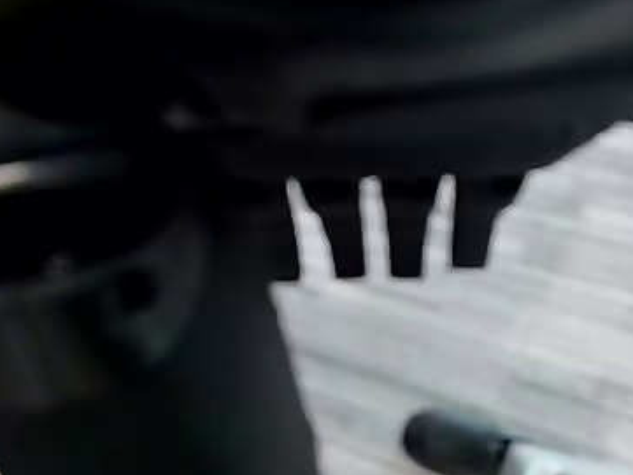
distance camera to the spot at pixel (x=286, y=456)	9 cm
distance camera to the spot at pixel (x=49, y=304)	7 cm
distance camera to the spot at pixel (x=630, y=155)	58 cm
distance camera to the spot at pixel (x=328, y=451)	59 cm
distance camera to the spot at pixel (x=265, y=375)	9 cm
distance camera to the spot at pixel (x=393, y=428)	57 cm
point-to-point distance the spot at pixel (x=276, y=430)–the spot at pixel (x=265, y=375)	1 cm
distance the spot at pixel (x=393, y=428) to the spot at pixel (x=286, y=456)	51 cm
